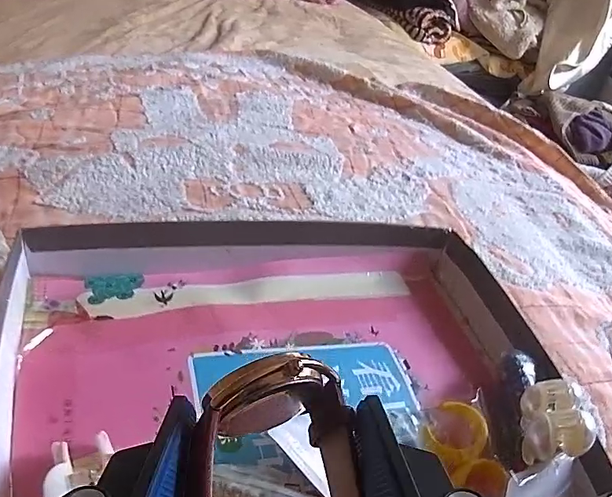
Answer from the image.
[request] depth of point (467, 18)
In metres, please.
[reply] 1.531 metres.
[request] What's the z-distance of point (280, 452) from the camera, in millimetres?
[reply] 195 millimetres.
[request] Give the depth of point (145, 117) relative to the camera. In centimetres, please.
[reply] 47.7 centimetres.
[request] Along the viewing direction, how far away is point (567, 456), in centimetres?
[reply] 21.0 centimetres.
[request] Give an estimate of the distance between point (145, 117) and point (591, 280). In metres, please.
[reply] 0.489 metres.
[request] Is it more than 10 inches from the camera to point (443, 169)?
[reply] Yes.
